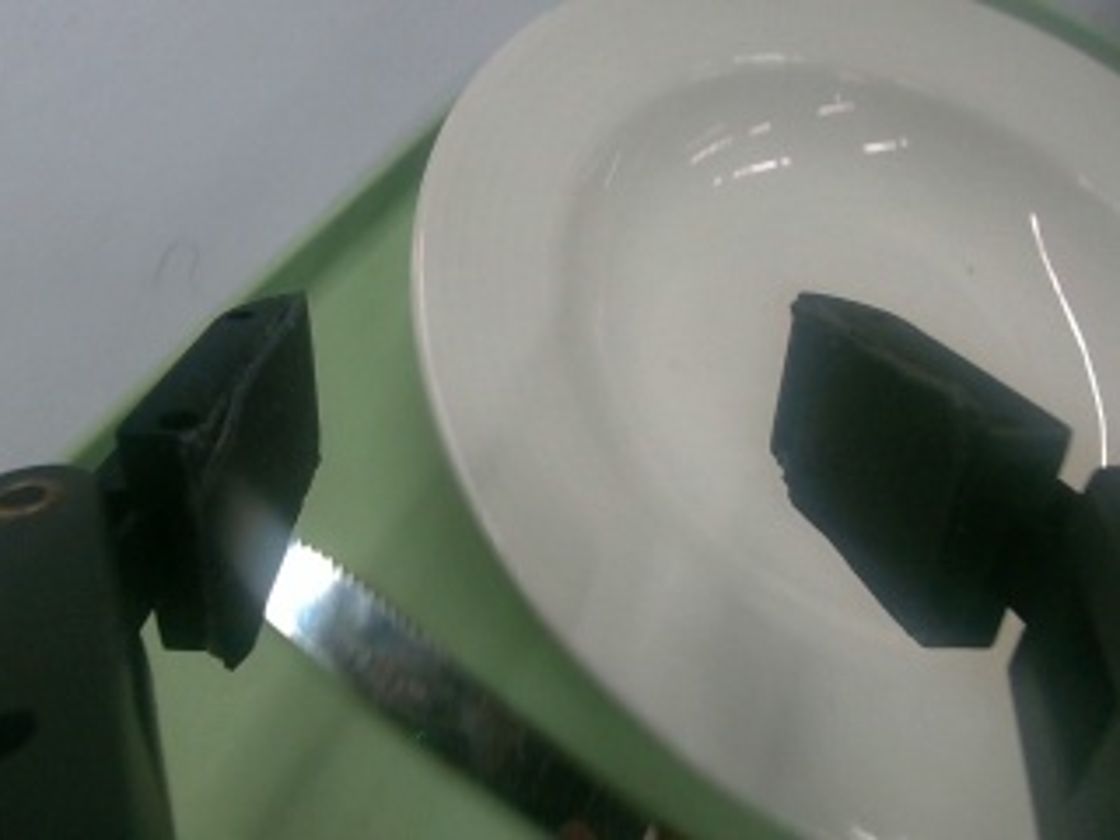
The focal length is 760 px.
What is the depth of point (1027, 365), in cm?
19.2
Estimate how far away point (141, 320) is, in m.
0.169
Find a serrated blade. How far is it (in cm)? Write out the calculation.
Pixel: (327, 614)
Edges: (427, 748), (478, 686)
Size in the image = √((478 − 427)² + (748 − 686)²) = 80 px
Actual size ≈ 1.4 cm
Distance = focal length × actual size / size in the image = 760 × 1.4 / 80 = 13.3 cm
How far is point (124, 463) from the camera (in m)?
0.076
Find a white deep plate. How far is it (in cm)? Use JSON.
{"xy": [708, 155], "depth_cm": 19.8}
